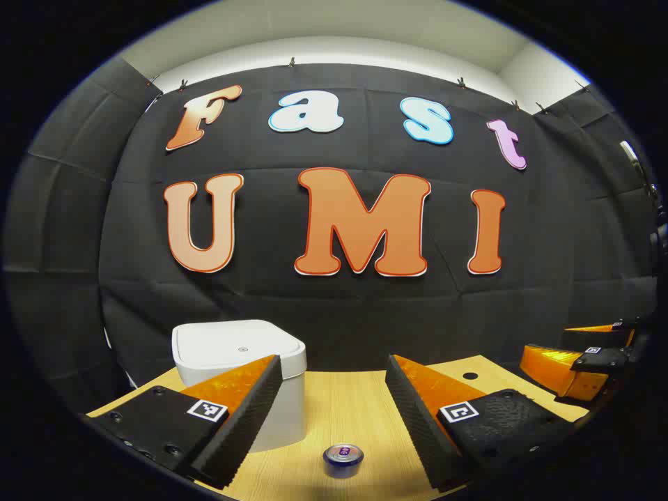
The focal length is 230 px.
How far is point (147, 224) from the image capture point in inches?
22.68

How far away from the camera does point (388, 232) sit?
0.597 m

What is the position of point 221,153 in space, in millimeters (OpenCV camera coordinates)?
(-363, -358, 592)

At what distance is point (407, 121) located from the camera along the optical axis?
0.605 meters

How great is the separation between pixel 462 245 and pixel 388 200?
0.284 meters

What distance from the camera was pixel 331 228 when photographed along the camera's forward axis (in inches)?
23.41

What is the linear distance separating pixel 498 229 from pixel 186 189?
104.5 centimetres

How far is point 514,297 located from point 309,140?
93.8 cm

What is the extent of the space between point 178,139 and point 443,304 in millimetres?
1150

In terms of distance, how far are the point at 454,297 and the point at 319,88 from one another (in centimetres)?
95.0

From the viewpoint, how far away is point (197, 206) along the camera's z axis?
590mm

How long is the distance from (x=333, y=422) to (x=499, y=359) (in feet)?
2.437

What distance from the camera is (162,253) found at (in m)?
0.594

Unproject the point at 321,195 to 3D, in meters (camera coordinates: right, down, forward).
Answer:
(-0.034, -0.171, 0.593)

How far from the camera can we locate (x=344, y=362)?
649mm

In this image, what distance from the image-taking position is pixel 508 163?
1.955ft

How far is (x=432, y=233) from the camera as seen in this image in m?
0.605

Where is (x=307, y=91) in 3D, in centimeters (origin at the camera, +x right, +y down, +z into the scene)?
(-9.5, -65.1, 60.5)
